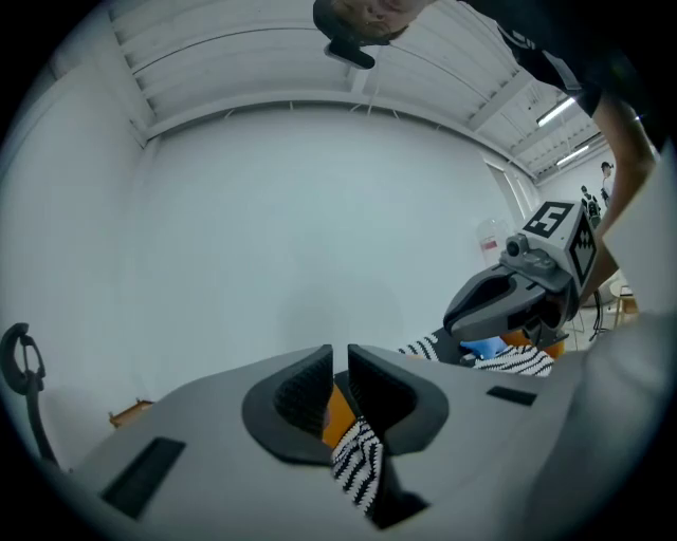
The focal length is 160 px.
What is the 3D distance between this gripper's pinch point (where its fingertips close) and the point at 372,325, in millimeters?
845

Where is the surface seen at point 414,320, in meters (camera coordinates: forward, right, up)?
(0.952, 0.478, -0.341)

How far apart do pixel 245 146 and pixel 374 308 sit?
161.2 centimetres

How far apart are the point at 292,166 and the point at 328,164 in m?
0.289

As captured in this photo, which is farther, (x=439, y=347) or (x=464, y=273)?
(x=464, y=273)

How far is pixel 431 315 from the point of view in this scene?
0.993 metres

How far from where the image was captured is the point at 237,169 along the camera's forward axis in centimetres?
96.2

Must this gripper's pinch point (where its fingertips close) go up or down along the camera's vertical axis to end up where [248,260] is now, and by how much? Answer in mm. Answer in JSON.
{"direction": "up", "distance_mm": 98}

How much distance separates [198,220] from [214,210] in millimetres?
124

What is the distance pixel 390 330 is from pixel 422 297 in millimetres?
334

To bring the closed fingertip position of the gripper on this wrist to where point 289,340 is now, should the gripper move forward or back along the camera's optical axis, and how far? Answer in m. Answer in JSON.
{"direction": "forward", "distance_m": 0.655}

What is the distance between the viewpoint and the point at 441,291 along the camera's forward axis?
1.072 metres

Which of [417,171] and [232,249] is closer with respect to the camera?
[232,249]

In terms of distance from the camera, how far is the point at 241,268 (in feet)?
2.661

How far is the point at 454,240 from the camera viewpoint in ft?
4.140

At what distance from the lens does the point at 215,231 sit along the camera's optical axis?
32.45 inches

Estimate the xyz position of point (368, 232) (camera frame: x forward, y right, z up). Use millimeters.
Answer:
(1061, 192, 242)

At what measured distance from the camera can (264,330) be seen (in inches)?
29.66

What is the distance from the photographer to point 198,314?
2.244 feet

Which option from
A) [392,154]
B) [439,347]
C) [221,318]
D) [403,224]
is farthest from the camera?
[392,154]

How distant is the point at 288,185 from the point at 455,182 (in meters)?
1.943

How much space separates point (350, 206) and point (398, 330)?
88.9cm

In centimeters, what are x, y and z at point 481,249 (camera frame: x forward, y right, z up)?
(114.5, 126.4, 16.6)

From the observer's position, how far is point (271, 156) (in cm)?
104.6

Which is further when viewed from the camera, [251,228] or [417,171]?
[417,171]

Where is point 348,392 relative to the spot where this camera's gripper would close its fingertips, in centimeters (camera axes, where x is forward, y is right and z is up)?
(54.4, 3.1, -54.9)

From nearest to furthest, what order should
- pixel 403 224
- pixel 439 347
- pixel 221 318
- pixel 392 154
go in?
pixel 221 318, pixel 439 347, pixel 403 224, pixel 392 154
